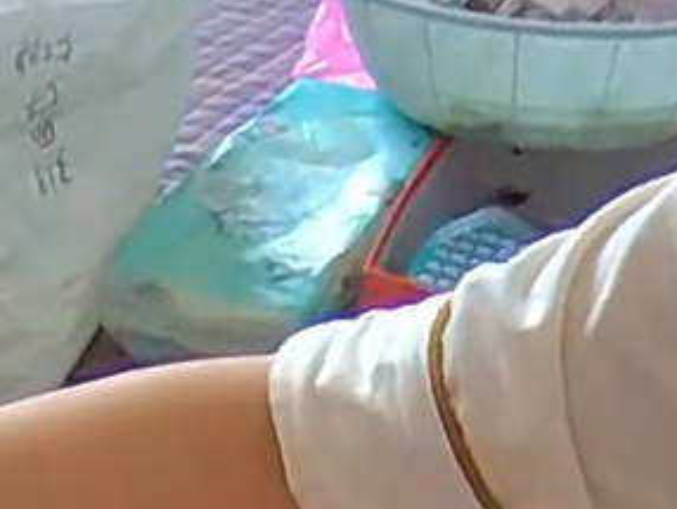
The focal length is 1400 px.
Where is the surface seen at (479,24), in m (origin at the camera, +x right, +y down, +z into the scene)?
(0.084, -0.136, 0.827)

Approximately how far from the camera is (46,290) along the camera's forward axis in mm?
814

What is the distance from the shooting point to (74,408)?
36.6 cm

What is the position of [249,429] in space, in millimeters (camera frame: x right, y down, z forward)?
(-23, 45, 363)

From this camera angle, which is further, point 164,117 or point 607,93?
point 164,117

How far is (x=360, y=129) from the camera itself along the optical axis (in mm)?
956

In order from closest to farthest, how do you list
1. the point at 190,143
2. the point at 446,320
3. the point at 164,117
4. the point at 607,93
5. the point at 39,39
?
the point at 446,320, the point at 39,39, the point at 607,93, the point at 164,117, the point at 190,143

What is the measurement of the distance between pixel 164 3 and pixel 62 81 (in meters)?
0.093

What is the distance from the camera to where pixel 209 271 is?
0.837 meters

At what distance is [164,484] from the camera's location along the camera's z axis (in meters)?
0.356

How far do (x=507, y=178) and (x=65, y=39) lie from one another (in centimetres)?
36.7

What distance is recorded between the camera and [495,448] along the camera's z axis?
310 millimetres

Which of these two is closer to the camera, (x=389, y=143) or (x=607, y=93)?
(x=607, y=93)

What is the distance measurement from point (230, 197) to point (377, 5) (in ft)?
0.503

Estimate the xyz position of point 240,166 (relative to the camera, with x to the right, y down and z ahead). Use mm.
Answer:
(-64, -58, 914)

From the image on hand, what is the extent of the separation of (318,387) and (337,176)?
568mm

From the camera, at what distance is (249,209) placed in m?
0.885

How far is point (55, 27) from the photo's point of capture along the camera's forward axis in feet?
2.482

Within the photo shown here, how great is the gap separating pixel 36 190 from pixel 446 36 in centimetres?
26.3

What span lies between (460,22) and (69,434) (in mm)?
532

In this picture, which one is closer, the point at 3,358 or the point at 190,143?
the point at 3,358

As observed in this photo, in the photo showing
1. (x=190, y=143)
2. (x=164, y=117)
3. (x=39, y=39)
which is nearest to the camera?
(x=39, y=39)

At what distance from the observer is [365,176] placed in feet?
2.967
